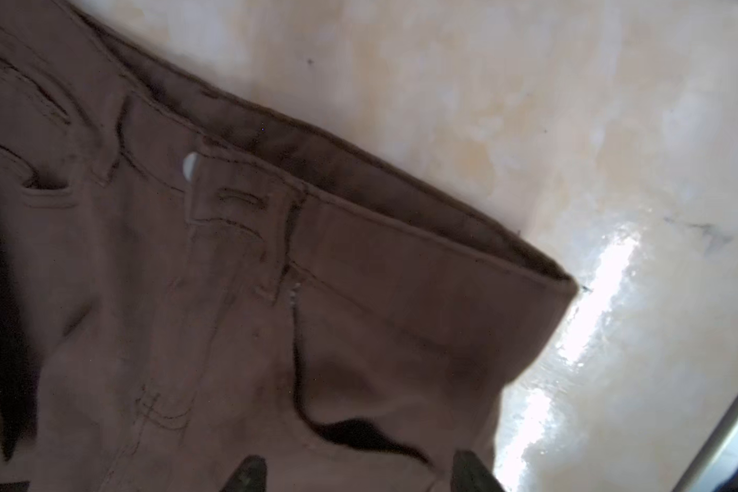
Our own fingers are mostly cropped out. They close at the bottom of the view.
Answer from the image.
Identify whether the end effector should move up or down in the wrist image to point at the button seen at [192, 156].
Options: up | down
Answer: up
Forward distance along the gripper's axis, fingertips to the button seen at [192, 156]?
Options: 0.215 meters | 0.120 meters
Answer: 0.120 meters
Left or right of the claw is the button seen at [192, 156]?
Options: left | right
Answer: left
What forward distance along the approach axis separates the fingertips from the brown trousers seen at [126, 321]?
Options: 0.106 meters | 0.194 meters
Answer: 0.106 meters
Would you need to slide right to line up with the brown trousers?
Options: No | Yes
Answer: No
